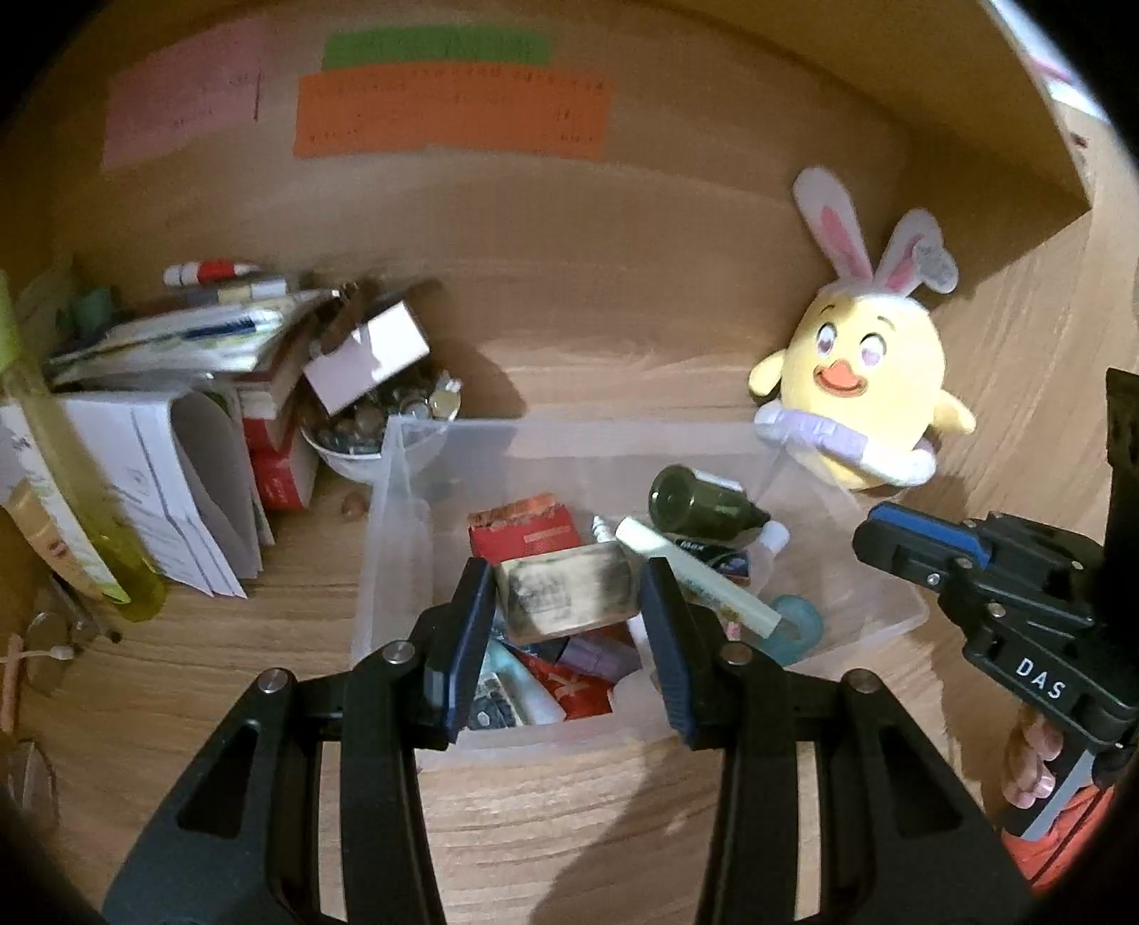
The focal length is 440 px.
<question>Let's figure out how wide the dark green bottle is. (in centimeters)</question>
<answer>Approx. 4 centimetres.</answer>
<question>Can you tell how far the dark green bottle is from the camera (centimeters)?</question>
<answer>Approx. 24 centimetres.</answer>
